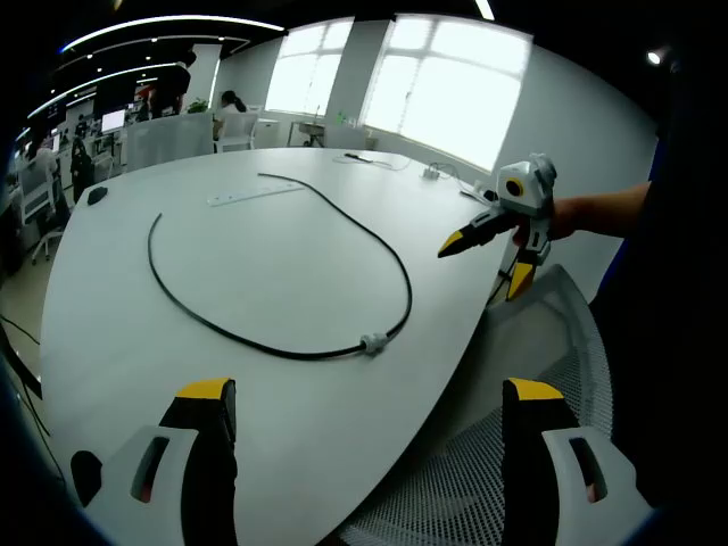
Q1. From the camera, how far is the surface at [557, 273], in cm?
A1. 30 cm

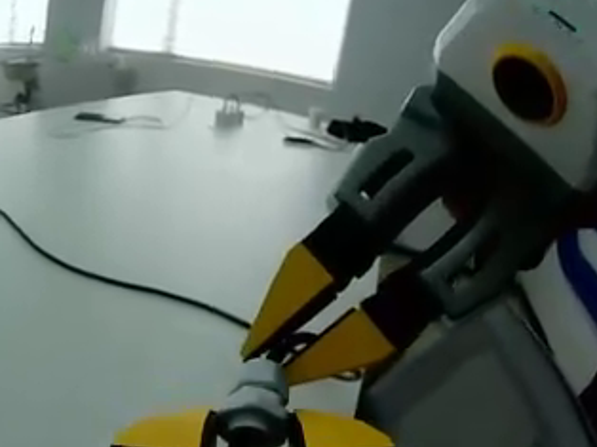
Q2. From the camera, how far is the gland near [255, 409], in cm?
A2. 10 cm

